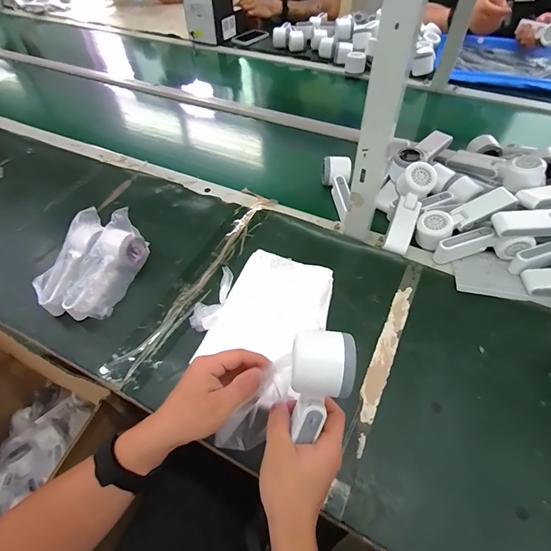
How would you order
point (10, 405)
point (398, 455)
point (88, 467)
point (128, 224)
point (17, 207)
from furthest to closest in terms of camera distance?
point (10, 405)
point (17, 207)
point (128, 224)
point (398, 455)
point (88, 467)

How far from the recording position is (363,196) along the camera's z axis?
0.553 m

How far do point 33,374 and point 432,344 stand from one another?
0.948 metres

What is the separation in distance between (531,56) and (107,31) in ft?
5.280

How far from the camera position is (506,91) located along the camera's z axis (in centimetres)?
98.6

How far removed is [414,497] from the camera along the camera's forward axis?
405mm

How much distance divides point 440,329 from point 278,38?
116.3cm

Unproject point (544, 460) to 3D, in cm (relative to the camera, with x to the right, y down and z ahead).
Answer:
(32.8, 22.6, 42.4)

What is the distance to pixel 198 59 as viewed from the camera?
4.286ft

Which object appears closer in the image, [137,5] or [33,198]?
[33,198]

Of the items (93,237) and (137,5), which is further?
(137,5)

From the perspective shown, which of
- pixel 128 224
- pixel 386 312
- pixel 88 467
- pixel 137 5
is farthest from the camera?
pixel 137 5

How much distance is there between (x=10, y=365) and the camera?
829mm

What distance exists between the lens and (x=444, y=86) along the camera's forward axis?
1017 mm

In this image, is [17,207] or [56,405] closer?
[17,207]

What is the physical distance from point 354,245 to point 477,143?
39.1 centimetres

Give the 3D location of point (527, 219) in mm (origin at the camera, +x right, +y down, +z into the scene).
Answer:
(407, -91, 562)

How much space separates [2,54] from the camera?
4.069 ft

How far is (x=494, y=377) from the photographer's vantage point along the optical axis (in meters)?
0.483

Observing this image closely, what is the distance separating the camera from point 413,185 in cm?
61.3

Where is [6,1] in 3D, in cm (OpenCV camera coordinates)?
(-123.8, -126.0, 160.0)

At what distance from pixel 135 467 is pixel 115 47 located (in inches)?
70.88

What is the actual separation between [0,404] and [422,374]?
99.2cm
